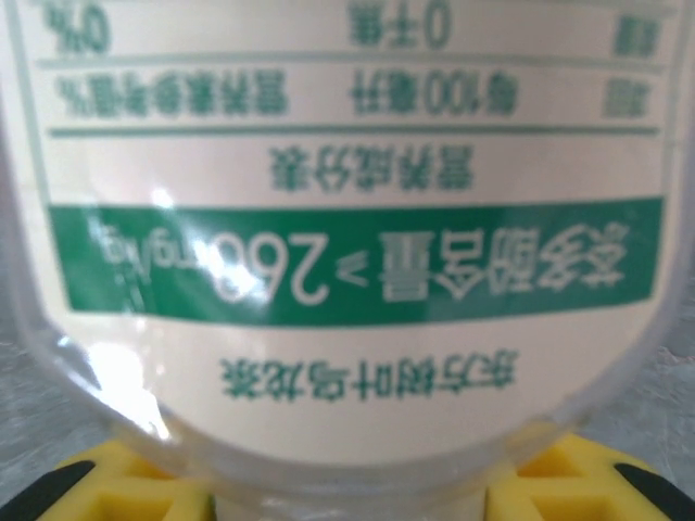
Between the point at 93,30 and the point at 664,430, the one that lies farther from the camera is the point at 664,430.
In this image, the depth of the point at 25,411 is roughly 15.0 cm.
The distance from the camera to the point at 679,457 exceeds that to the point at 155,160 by 9.3 cm.
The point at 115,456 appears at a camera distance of 6.5 cm.
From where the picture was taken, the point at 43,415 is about 15.0 cm away.
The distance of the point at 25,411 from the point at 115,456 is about 11.9 cm.
